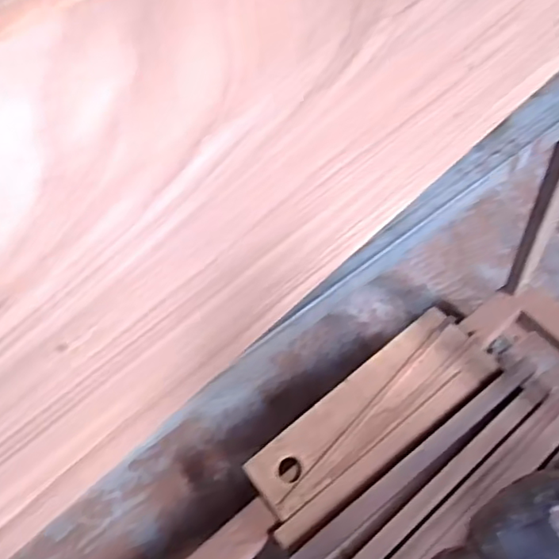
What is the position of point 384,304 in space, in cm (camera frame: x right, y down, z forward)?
(24.4, 5.8, 132.9)

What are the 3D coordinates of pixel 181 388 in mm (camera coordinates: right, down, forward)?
(-80, 89, 495)

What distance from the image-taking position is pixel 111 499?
1.17 m

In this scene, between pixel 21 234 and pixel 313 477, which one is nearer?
pixel 21 234

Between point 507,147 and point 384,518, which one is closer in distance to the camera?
point 507,147

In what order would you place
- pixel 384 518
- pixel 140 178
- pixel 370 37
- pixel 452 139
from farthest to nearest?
1. pixel 384 518
2. pixel 452 139
3. pixel 370 37
4. pixel 140 178

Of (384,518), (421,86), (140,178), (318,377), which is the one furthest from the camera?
(318,377)

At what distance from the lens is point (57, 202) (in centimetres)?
33.4

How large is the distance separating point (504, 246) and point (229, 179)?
104.3 centimetres

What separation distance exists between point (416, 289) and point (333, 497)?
56.5 centimetres

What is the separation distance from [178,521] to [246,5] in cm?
103.3

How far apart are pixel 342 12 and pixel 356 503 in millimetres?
747

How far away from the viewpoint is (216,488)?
3.852ft

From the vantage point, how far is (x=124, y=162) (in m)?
0.35

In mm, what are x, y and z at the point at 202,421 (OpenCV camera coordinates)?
(-154, 287, 1231)

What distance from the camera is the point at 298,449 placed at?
99.0cm

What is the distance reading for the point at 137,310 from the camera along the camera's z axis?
417mm

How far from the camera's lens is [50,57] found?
28.8cm

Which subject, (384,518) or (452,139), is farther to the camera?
(384,518)

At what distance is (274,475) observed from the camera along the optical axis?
0.97 meters

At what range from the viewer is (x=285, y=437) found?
1007 millimetres

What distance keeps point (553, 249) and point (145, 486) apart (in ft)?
3.31

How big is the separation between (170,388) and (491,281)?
1010mm
